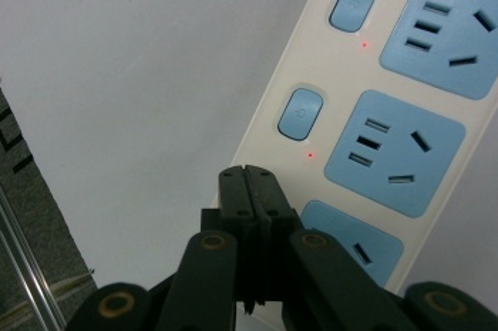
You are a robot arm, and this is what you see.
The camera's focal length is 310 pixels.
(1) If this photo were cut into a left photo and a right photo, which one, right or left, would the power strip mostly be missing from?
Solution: Left
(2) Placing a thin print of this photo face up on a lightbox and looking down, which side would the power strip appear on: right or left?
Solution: Right
